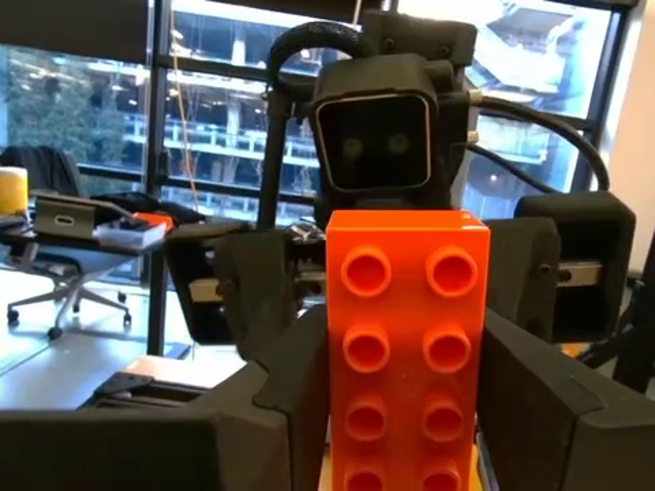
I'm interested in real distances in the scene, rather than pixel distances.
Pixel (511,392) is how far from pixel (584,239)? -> Straight line: 0.4 feet.
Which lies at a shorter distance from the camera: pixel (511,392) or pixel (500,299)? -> Pixel (511,392), I think.
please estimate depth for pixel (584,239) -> 0.6 feet or so.
